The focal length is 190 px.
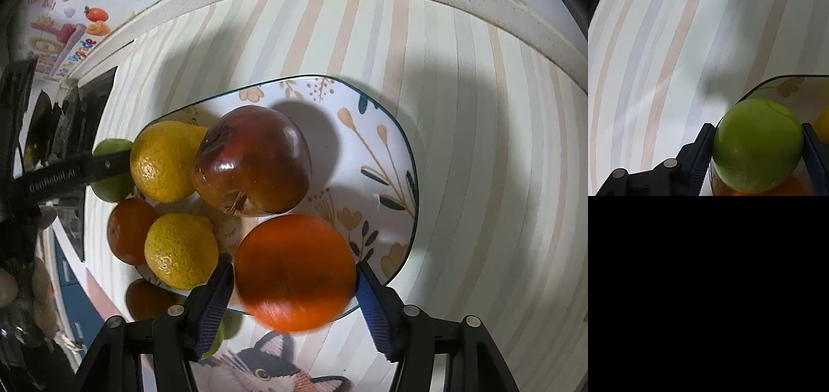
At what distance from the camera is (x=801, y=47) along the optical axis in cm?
15.1

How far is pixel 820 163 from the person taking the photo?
69 millimetres

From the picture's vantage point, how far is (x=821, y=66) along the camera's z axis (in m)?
0.148

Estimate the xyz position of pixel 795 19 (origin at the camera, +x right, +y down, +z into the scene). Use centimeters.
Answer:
(8.0, -7.4, 15.0)

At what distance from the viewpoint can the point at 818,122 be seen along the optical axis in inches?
4.52

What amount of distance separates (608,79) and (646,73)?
0.181ft

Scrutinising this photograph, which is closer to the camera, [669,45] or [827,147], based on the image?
[827,147]

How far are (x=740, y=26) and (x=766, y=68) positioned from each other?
4.6cm

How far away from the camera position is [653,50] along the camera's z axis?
0.597ft

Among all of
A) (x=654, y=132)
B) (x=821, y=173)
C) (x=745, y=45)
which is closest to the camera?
(x=821, y=173)

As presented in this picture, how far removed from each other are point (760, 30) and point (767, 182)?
0.423ft

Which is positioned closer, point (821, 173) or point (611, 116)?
point (821, 173)

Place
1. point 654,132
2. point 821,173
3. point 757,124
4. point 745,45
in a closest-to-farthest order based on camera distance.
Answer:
point 821,173, point 757,124, point 745,45, point 654,132

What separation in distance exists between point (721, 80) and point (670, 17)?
3.34 inches

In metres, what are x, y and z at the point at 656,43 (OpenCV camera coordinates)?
(-0.055, -0.053, 0.181)

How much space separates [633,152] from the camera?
0.195 m

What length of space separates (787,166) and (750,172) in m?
0.020

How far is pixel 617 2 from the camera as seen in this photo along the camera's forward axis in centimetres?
19.1

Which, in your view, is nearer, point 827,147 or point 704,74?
point 827,147

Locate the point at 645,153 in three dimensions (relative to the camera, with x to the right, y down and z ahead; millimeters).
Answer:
(-71, 60, 191)

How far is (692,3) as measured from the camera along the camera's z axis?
0.171 meters

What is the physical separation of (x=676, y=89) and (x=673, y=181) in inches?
4.42

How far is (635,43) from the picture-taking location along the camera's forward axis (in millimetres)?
186
